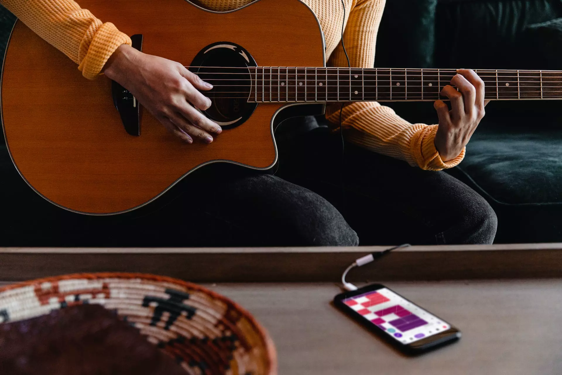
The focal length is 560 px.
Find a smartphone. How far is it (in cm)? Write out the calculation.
Pixel: (397, 319)
Endpoints: (338, 294), (453, 341)
Span in pixels = √((453 − 338)² + (341 − 294)²) = 124 px
Actual span ≈ 12.0 cm
Distance = focal length × actual span ÷ span in pixels = 560 × 12.0 ÷ 124 = 54.2 cm
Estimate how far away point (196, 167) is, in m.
0.816
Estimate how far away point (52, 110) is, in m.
0.820
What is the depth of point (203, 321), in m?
0.460
